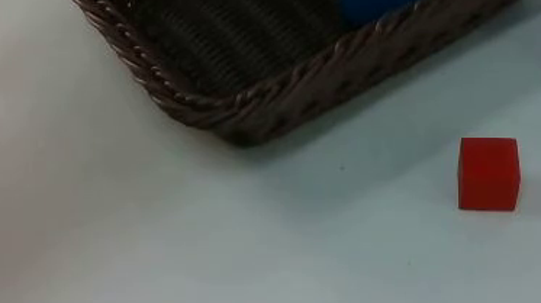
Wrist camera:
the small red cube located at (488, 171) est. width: 3.1 centimetres
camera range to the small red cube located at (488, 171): 45.5 centimetres
